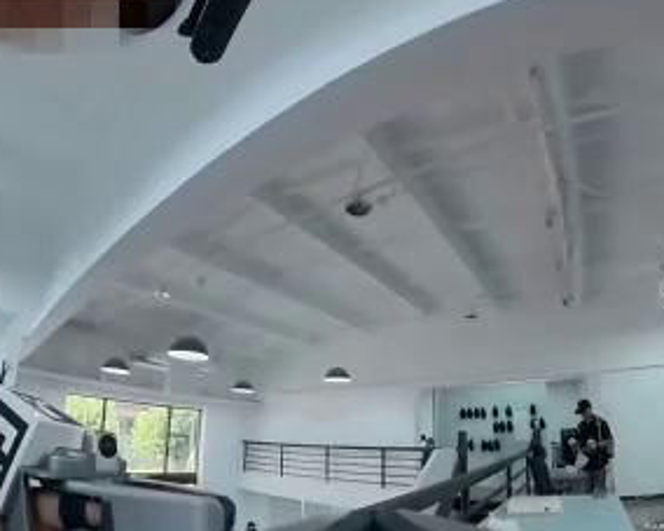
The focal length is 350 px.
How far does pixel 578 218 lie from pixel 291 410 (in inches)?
221.81

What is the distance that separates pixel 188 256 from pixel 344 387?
344.5 centimetres

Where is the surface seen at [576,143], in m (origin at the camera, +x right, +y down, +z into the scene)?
(1.981, -1.105, 2.551)

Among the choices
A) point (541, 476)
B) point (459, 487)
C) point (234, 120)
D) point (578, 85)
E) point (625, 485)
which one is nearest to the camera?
point (234, 120)

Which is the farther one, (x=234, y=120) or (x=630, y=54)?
(x=630, y=54)

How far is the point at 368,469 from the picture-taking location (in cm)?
522.0

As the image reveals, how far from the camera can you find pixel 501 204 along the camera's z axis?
3578 mm

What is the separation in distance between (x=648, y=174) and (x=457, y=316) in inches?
158.81

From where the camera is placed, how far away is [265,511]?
5.62 metres

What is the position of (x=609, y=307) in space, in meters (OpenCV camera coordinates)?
(4.604, 0.518, 4.832)

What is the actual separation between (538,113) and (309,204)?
99.39 inches

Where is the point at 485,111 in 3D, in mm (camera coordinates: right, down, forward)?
(1168, -1264, 2617)

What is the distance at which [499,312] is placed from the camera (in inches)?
227.21

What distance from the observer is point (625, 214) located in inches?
123.17

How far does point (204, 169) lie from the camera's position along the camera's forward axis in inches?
51.26

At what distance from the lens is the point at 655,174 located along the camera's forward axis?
2526mm

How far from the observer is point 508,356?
5352 mm

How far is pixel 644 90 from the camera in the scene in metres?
1.91

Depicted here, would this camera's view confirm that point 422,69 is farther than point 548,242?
No

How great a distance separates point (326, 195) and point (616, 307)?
5.01 m

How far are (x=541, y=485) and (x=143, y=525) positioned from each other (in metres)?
3.36

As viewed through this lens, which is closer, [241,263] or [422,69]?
[422,69]

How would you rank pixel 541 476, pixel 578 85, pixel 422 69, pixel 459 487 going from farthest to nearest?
1. pixel 541 476
2. pixel 578 85
3. pixel 459 487
4. pixel 422 69
